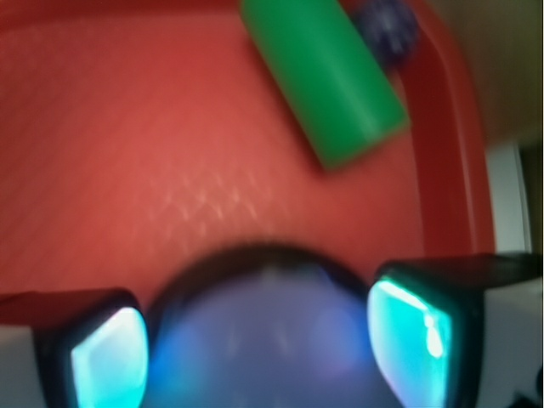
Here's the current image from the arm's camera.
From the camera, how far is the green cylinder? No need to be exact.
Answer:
about 3 inches
